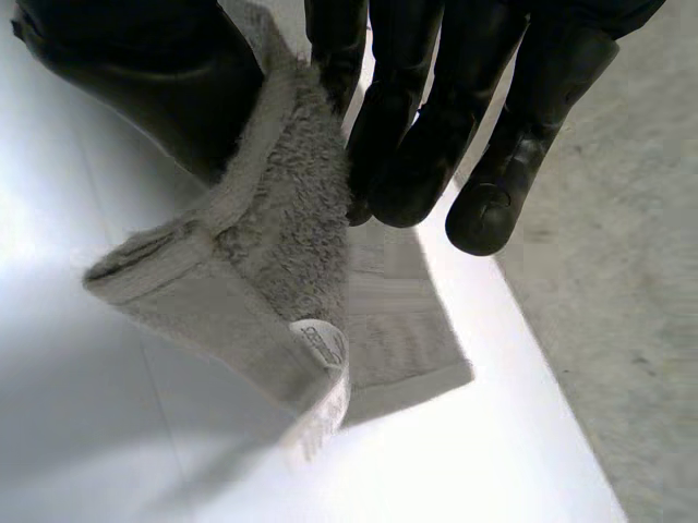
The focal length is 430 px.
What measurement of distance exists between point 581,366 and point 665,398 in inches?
3.79

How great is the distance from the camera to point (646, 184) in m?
0.524

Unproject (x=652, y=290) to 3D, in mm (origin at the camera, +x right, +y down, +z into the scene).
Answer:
(382, 40, 528)

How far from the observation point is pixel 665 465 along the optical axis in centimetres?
53.4

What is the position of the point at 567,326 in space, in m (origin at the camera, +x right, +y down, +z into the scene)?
(0.307, 0.094, 0.589)

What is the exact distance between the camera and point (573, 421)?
58.0 centimetres

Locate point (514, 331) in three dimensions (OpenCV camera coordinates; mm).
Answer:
(226, 99, 572)

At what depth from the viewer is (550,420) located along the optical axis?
53.0 centimetres

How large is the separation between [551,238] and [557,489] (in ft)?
1.032

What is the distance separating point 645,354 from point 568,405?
12.1 cm

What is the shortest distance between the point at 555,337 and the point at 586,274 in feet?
0.321

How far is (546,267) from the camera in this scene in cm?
60.0

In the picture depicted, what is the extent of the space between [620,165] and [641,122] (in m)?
0.054

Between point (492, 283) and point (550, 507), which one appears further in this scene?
point (492, 283)

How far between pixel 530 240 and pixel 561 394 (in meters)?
0.219

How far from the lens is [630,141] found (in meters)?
0.530

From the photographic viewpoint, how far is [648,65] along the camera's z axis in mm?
515

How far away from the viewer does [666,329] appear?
20.58 inches

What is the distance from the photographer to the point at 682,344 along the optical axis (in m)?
0.515
